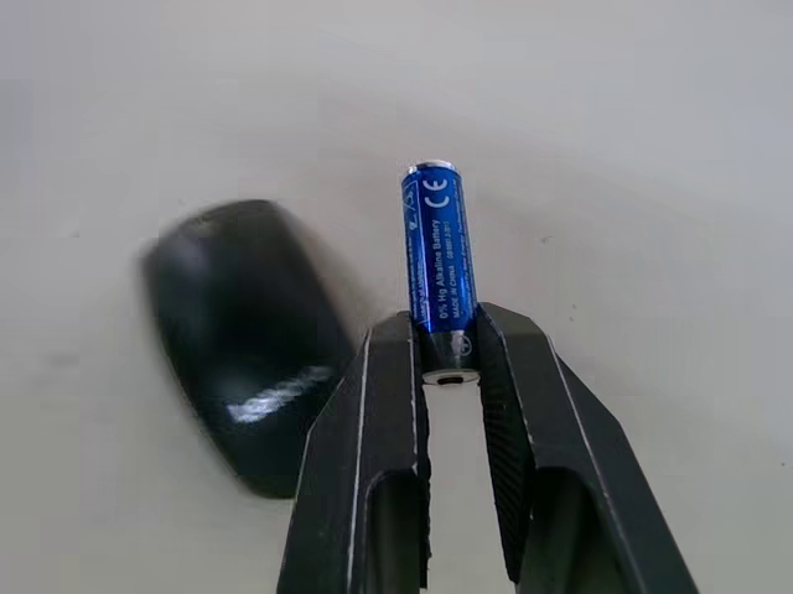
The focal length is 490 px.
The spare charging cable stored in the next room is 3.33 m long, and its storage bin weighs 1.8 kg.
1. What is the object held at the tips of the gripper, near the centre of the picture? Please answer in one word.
Battery
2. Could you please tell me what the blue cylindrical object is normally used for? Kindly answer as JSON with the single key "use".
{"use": "powering small electronic devices"}
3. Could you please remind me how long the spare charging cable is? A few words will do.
3.33 m long
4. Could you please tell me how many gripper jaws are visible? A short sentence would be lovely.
There are two gripper jaws visible.
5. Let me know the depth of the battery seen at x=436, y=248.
approx. 10.1 cm
